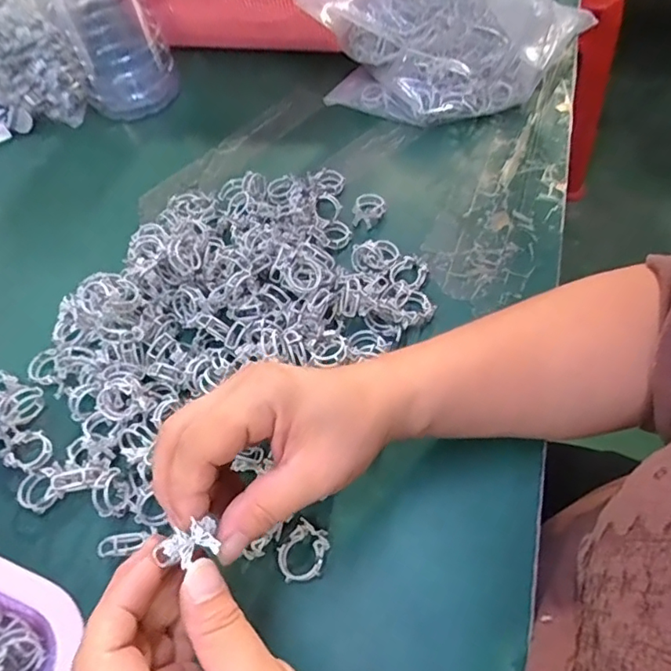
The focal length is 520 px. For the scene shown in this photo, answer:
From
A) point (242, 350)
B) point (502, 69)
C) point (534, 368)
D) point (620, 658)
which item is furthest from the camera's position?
point (502, 69)

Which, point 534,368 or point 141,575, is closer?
point 141,575

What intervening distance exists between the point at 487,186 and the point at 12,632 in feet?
1.43

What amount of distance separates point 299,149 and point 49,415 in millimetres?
319

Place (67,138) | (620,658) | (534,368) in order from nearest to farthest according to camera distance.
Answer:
(620,658) → (534,368) → (67,138)

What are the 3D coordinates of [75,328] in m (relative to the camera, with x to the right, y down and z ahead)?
(-0.188, -0.005, 0.377)

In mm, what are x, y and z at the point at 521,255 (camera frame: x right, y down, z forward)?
(143, -61, 403)

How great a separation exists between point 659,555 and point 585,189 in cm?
125.5

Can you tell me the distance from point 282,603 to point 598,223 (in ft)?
4.28

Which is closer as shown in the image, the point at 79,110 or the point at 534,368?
the point at 534,368

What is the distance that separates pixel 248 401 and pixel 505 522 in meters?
0.17

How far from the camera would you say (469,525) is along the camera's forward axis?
30.1 centimetres

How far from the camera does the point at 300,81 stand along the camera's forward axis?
0.58 metres

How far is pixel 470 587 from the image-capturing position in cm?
28.5

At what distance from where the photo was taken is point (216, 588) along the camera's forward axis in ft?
0.68

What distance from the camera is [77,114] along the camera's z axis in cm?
55.3

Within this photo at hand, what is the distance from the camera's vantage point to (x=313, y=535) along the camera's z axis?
297 mm

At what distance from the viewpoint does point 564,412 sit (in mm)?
287

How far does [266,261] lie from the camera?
1.268 ft

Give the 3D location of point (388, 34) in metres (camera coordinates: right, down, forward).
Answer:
(0.047, -0.265, 0.460)

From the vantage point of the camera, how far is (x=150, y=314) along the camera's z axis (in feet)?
1.24

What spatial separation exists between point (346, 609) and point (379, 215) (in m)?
0.29
